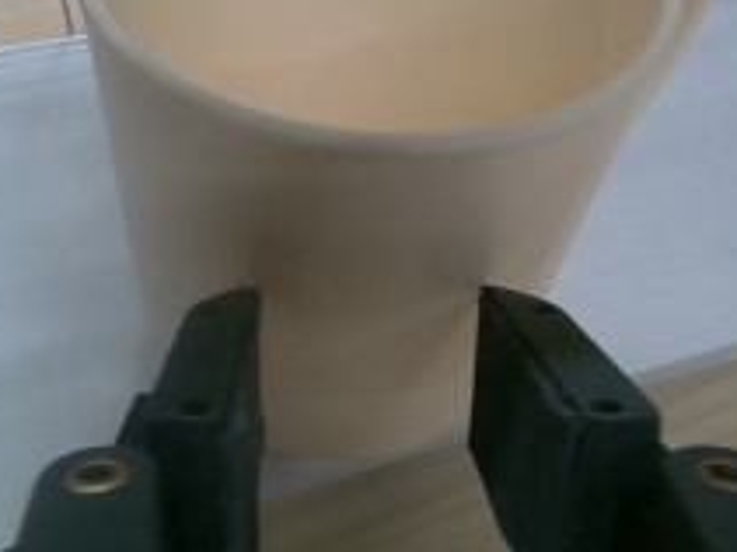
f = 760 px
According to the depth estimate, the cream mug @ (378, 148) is 8.0 centimetres from the camera.
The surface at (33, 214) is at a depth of 18.5 centimetres.
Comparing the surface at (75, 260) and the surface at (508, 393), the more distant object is the surface at (75, 260).
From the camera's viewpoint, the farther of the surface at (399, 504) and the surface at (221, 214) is the surface at (399, 504).
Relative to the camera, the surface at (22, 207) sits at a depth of 18.6 centimetres.
